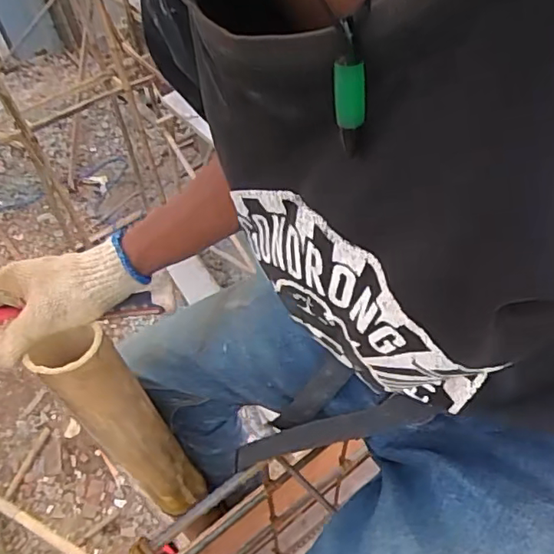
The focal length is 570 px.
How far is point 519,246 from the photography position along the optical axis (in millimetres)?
184

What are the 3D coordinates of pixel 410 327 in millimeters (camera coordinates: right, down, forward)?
(58, 22, 246)

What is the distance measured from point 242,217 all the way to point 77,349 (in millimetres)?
227

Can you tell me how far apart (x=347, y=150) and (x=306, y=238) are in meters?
0.067

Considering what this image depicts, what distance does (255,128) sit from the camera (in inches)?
10.62

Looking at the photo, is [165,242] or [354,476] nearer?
[165,242]

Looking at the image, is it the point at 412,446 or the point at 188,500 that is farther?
the point at 188,500

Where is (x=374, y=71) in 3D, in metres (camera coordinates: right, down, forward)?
(0.035, -0.074, 0.205)

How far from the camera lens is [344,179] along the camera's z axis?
241 mm

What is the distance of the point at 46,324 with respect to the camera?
46.1 centimetres

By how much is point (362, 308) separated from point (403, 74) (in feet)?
0.379

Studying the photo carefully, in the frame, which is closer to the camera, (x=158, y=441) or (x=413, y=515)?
(x=413, y=515)

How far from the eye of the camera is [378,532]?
1.323 ft

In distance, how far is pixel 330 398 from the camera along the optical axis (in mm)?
488

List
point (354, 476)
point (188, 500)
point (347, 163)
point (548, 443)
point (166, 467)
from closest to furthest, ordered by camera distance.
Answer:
point (347, 163)
point (548, 443)
point (166, 467)
point (188, 500)
point (354, 476)

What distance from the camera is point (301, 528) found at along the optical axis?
917 millimetres

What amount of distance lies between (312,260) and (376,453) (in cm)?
24.9

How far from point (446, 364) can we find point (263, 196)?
13.0cm

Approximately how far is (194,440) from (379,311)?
21.15 inches

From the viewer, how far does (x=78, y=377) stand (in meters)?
0.458

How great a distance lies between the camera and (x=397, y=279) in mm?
241

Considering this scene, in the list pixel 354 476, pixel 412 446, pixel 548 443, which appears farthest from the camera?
pixel 354 476

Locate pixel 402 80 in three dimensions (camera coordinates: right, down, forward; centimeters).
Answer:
(4.4, -6.9, 19.9)
